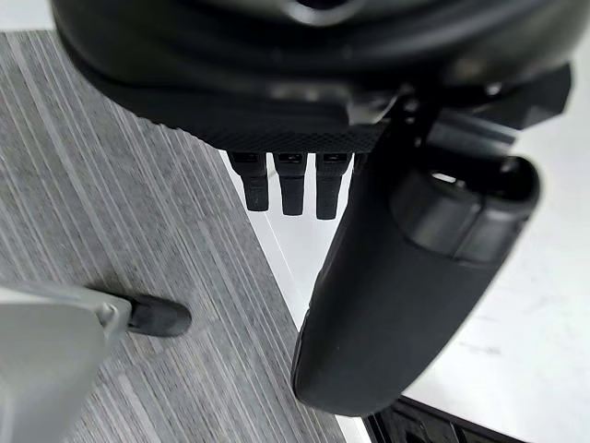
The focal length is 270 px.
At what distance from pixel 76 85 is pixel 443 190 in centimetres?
70.7

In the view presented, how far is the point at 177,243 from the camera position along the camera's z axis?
567 millimetres

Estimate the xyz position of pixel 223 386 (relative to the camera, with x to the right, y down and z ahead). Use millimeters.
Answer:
(-177, 323, 577)

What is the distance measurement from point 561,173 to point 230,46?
9.00 inches

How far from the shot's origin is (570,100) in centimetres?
16.5

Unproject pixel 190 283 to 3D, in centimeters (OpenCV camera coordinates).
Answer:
(-24.4, 10.5, 57.0)

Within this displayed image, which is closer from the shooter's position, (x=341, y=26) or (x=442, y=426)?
(x=341, y=26)

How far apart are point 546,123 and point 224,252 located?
0.56 m

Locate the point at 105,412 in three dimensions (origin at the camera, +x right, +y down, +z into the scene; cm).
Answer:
(-35.6, 31.5, 47.6)

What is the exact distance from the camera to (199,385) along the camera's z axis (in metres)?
0.56

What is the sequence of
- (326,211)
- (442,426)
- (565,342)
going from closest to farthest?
(326,211), (565,342), (442,426)

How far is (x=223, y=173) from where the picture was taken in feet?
2.09

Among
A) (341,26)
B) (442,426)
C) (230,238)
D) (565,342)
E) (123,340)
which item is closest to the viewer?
(341,26)

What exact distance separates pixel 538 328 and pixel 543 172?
0.430 feet

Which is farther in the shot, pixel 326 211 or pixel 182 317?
pixel 182 317

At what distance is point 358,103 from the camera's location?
0.05 meters

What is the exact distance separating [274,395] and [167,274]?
14.30 inches

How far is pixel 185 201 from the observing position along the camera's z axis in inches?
23.06

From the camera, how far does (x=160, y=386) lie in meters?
0.52

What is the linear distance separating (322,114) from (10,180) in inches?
25.14

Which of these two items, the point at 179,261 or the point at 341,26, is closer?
the point at 341,26

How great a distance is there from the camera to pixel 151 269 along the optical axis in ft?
1.76

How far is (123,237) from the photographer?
0.52 m
